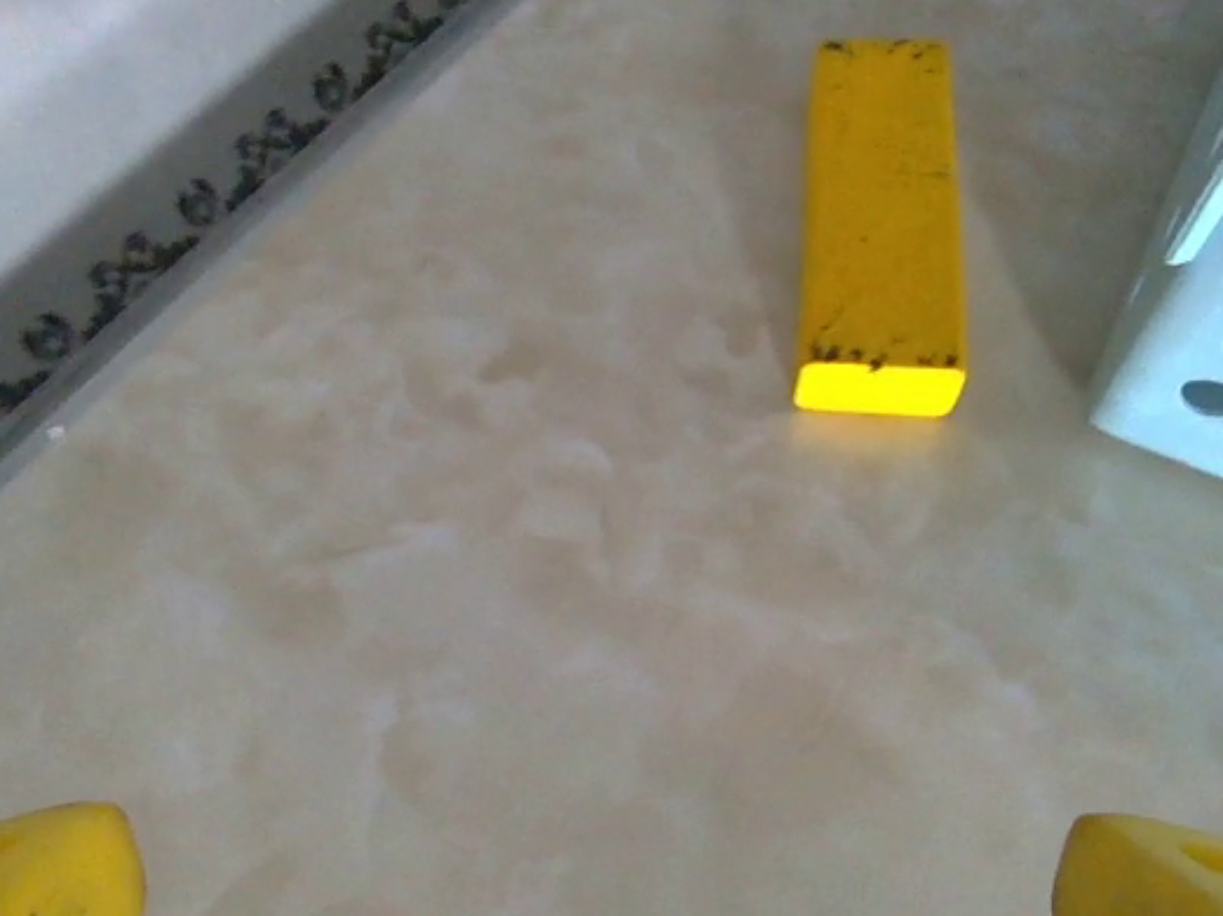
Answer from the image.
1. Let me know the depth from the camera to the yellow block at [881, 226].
about 0.18 m
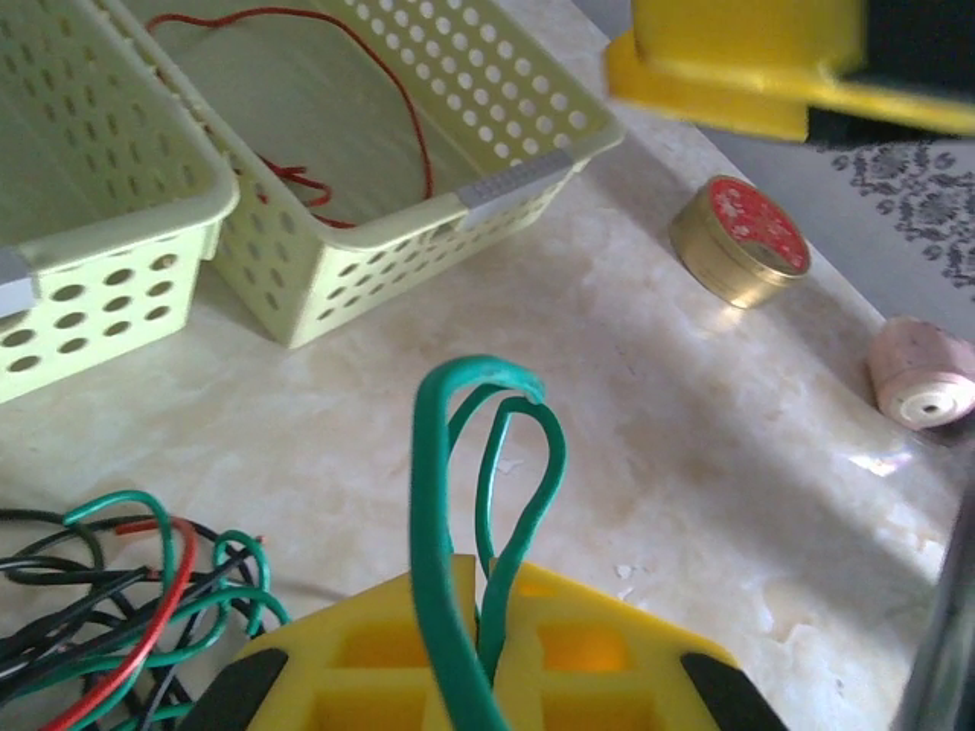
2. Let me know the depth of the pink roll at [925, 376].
about 0.41 m
